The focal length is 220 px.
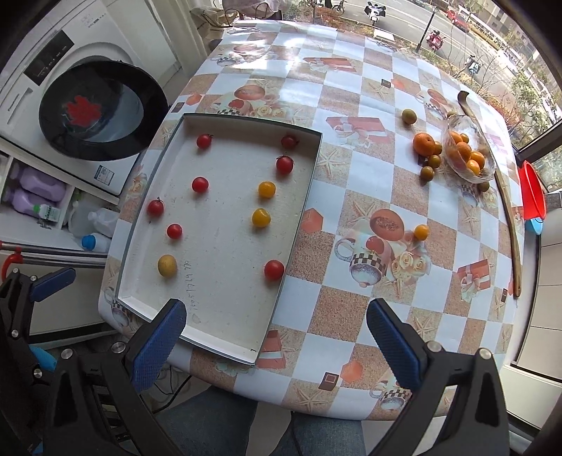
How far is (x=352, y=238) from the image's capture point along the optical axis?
25.8 centimetres

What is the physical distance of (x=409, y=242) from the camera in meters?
0.252

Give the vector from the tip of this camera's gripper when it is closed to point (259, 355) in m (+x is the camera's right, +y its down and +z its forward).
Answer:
(-0.019, 0.092, 0.085)

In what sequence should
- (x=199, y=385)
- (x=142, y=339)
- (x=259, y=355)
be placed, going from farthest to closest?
(x=199, y=385), (x=259, y=355), (x=142, y=339)

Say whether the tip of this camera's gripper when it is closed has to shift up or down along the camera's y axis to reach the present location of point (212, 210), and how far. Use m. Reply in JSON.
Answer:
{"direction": "up", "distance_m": 0.074}

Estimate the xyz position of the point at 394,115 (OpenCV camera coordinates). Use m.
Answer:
(0.202, -0.211, 0.281)

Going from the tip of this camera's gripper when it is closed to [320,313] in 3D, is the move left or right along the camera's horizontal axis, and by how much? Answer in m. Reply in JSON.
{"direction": "right", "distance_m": 0.054}

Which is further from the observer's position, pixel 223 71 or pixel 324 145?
pixel 223 71

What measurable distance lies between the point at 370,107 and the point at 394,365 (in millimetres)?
364

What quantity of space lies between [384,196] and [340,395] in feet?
0.904

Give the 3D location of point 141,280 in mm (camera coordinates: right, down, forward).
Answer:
(-192, 58, 263)

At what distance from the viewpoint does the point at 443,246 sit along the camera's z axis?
0.810ft

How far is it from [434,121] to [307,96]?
0.244 m

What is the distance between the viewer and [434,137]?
10.68 inches

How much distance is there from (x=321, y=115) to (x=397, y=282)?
0.264m

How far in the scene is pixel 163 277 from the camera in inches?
10.25

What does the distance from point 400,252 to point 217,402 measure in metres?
0.373

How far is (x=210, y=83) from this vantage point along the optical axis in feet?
1.025

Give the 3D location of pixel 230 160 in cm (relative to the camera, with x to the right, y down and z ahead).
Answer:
(-6.1, -10.9, 27.9)

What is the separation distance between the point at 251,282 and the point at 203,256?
0.070m

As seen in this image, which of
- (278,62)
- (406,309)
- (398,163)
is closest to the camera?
(406,309)

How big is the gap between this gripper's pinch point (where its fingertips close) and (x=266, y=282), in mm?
125

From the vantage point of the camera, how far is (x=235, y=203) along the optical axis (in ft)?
0.882

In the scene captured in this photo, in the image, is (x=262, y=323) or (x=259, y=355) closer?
(x=259, y=355)

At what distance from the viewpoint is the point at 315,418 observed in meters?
0.235

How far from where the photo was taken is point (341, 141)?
0.913 ft

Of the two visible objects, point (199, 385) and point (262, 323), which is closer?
point (262, 323)
